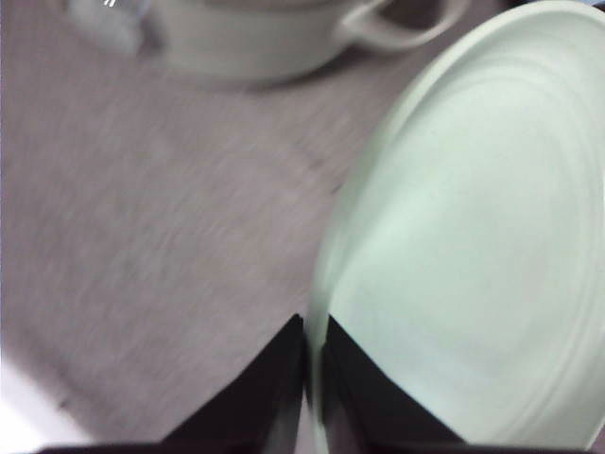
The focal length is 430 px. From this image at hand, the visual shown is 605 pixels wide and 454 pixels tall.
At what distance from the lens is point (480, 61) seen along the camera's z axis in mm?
135

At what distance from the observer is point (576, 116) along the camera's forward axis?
0.542ft

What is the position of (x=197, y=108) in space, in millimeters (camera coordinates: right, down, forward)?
(-82, -85, 310)

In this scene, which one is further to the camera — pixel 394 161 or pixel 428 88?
pixel 394 161

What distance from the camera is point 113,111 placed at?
295mm

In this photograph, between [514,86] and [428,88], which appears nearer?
[428,88]

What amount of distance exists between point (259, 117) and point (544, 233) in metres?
0.215

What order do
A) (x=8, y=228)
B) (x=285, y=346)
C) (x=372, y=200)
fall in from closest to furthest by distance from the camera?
(x=285, y=346), (x=372, y=200), (x=8, y=228)

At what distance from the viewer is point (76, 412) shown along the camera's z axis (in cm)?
29.2

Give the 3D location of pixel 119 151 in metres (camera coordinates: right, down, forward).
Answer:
(-0.132, -0.051, 0.296)

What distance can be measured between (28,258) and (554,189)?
0.306 meters

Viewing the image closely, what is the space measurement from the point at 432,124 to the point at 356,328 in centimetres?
7.2

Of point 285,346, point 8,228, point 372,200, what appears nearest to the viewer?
point 285,346

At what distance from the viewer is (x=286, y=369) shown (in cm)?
9.0

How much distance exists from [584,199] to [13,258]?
0.327 meters

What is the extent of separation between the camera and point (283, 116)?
327mm

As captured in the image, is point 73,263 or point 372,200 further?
point 73,263

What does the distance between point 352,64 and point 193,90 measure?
12.7cm

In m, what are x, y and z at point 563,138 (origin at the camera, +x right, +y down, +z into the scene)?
(0.099, -0.034, 0.168)

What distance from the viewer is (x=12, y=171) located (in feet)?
0.916

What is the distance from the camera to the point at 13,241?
28.0 centimetres

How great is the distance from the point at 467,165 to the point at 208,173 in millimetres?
204

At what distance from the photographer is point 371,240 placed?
142mm
